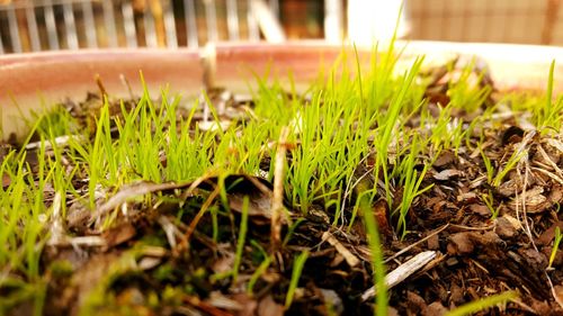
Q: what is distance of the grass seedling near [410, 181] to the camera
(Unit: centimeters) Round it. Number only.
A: 34
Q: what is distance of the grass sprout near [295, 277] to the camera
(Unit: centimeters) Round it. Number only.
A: 24
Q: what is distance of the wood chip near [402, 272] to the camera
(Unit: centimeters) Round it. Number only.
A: 29
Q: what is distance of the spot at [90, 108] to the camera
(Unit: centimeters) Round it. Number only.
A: 43
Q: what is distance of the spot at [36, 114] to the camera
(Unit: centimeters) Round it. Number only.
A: 41
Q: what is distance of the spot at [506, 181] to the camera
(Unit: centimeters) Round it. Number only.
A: 35
